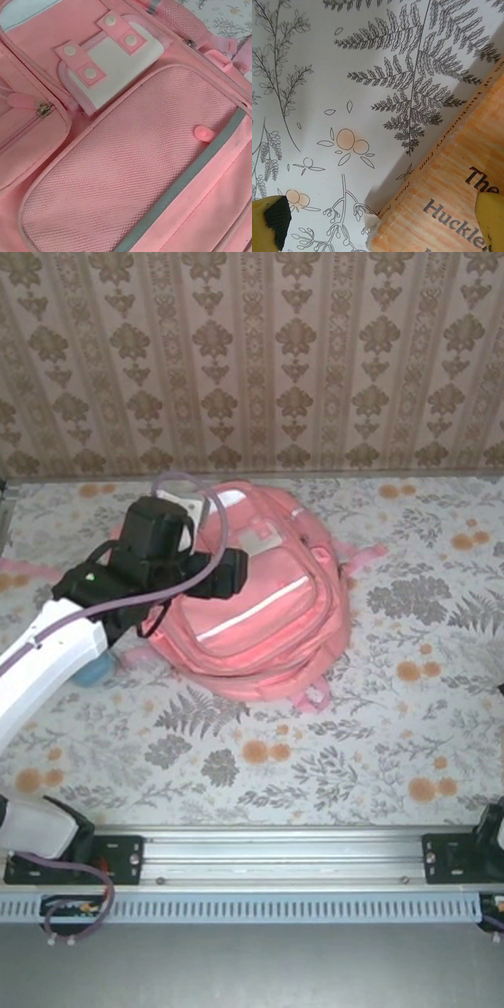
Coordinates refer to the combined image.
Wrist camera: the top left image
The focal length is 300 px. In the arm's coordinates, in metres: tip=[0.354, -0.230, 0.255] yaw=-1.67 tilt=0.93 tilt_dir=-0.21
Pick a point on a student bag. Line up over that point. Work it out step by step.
Student bag: pixel (135, 176)
Spot straight below the gripper: (102, 243)
Error right in the image: about 0.028 m
Error up in the image: about 0.055 m
Image right, in the arm's axes = (cos(yaw), sin(yaw)) = (cos(-1.67), sin(-1.67)) = (-0.099, -0.995)
Image up, in the arm's axes = (-sin(yaw), cos(yaw)) = (0.995, -0.099)
Move = error right * image right + error up * image up = 0.028 * (-0.099, -0.995) + 0.055 * (0.995, -0.099) = (0.052, -0.033) m
Goal = tip + move = (0.354, -0.230) + (0.052, -0.033) = (0.406, -0.263) m
Length of the move = sqrt(0.052^2 + (-0.033)^2) = 0.062 m
Lined up to begin with (within 0.02 m)? 0.062 >= 0.02, so no
